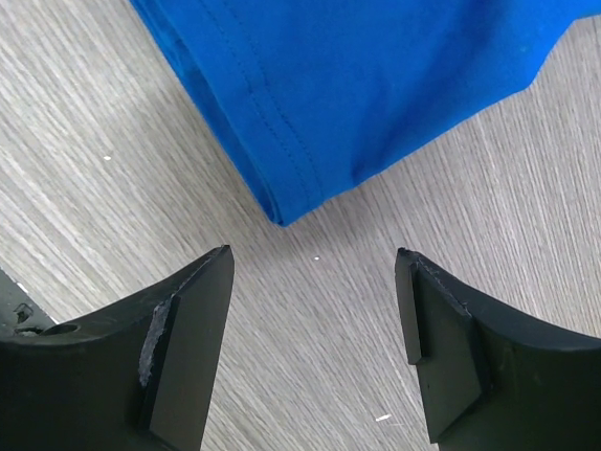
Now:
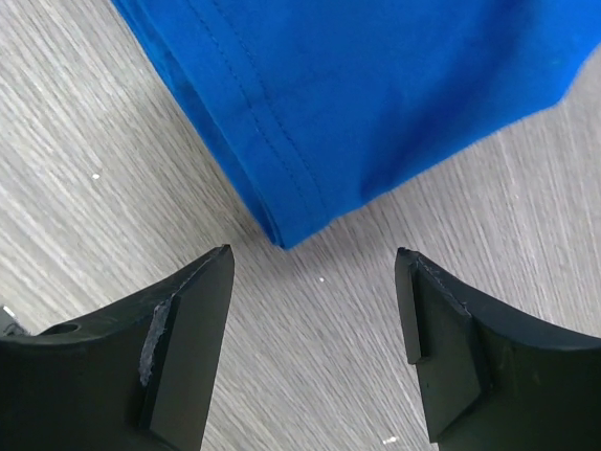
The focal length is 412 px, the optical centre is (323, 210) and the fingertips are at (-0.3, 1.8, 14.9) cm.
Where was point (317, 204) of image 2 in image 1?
[313, 183]
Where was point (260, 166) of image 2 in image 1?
[260, 147]
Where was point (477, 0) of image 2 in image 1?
out of view
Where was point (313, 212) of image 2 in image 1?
[309, 191]
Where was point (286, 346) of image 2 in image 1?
[283, 323]
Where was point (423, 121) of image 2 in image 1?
[408, 107]
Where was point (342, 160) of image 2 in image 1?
[335, 143]
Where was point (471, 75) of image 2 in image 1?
[450, 64]
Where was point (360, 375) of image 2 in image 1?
[354, 352]
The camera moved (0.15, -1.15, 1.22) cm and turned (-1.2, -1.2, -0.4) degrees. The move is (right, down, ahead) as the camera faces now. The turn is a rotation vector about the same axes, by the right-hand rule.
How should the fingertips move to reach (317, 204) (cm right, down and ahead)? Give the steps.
Match in image 1: (313, 183)
Lens distortion: small
Without the rotation = (313, 183) rotated by (1.2, 1.2, 0.4) degrees = (322, 174)
Parallax in y = 174 - 204 = -30 px
Pixels from centre = 174 - 210 = -36 px
Depth = (focal length · move down - pixels from centre · move ahead) / parallax = (412 · (-1.15) - (-36) · 1.22) / (-30) = (-473.8 - (-43.92)) / (-30) = -429.88 / (-30) = 14.3 cm
Right of the camera = (x - centre x) · depth / focal length = (317 - 323) · 14.3 / 412 = -0.2 cm
Down from the camera = (y - centre y) · depth / focal length = (204 - 210) · 14.3 / 412 = -0.2 cm
From the fingertips = (right, down, depth) - fingertips = (-0.2, -0.2, 14.3) - (-0.3, 1.8, 14.9) = (0.1, -2.0, -0.6) cm
Between the fingers? maybe
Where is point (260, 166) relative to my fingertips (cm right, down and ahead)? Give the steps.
Match in image 1: (260, 147)
Lens distortion: small
Without the rotation = (260, 147) rotated by (1.2, 1.2, 0.4) degrees = (269, 138)
Parallax in y = 138 - 166 = -28 px
Pixels from centre = 138 - 210 = -72 px
Depth = (focal length · move down - pixels from centre · move ahead) / parallax = (412 · (-1.15) - (-72) · 1.22) / (-28) = (-473.8 - (-87.84)) / (-28) = -385.96 / (-28) = 13.8 cm
Right of the camera = (x - centre x) · depth / focal length = (260 - 323) · 13.8 / 412 = -2.1 cm
Down from the camera = (y - centre y) · depth / focal length = (166 - 210) · 13.8 / 412 = -1.5 cm
From the fingertips = (right, down, depth) - fingertips = (-2.1, -1.5, 13.8) - (-0.3, 1.8, 14.9) = (-1.8, -3.3, -1.1) cm
Between the fingers? no
